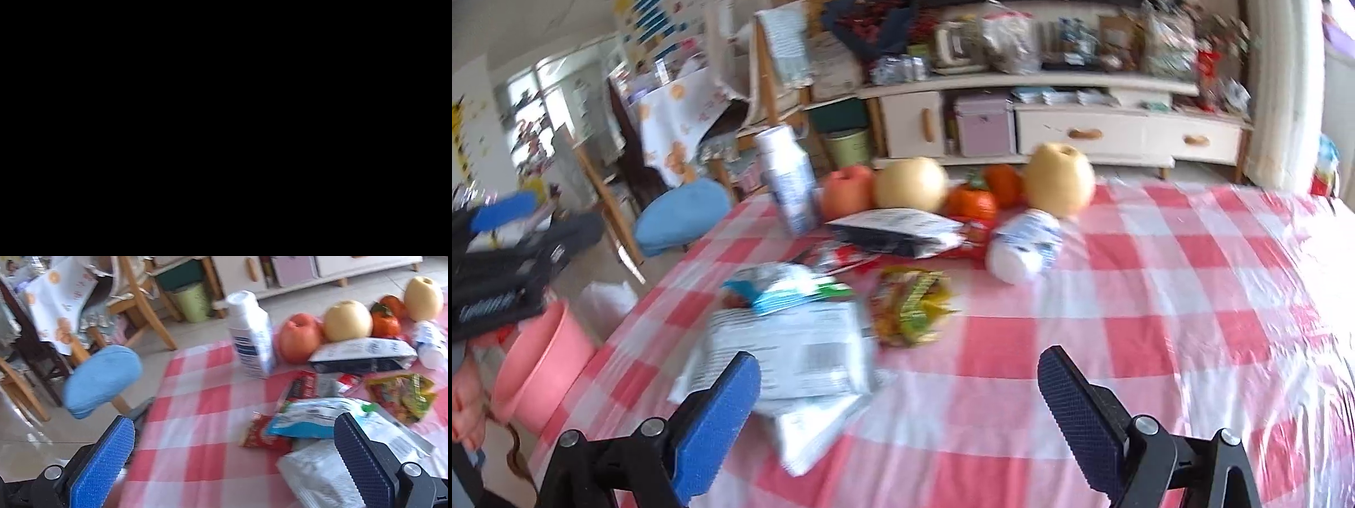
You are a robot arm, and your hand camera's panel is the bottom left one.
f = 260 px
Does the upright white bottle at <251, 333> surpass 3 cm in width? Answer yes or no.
yes
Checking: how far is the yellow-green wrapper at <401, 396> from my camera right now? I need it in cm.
25.4 cm
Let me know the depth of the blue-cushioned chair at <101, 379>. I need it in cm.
64.3 cm
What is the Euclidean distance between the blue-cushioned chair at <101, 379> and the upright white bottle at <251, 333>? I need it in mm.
504 mm
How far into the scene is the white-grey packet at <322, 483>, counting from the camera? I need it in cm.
19.3 cm
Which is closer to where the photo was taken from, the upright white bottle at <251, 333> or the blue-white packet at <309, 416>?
the blue-white packet
